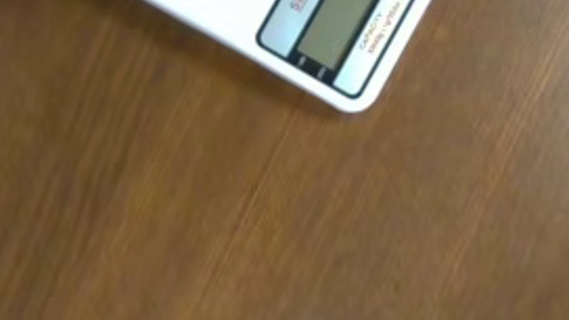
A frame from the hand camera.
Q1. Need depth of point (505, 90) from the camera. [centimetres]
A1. 33 centimetres

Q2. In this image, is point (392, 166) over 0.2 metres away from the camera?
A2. Yes

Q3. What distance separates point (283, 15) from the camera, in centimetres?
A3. 31 centimetres

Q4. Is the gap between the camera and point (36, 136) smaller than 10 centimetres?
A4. No

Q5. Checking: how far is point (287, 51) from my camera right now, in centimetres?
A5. 31 centimetres

